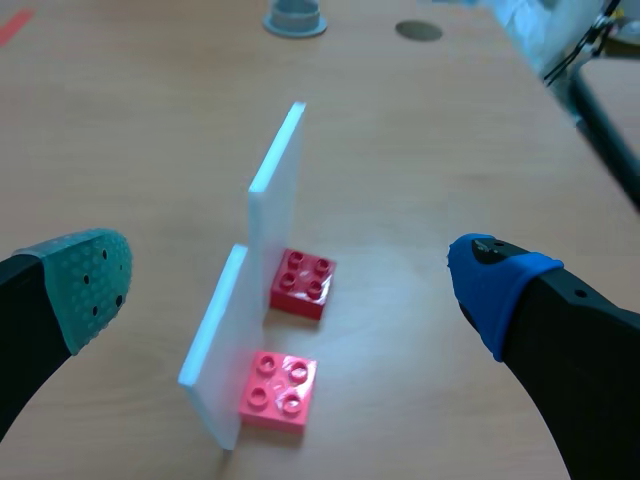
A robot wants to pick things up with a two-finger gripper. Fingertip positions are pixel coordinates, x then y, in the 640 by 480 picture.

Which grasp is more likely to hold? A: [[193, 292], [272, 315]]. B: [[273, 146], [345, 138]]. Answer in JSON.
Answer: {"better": "A", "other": "off_balance"}

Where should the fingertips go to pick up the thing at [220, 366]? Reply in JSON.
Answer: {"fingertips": [[214, 240], [292, 255]]}

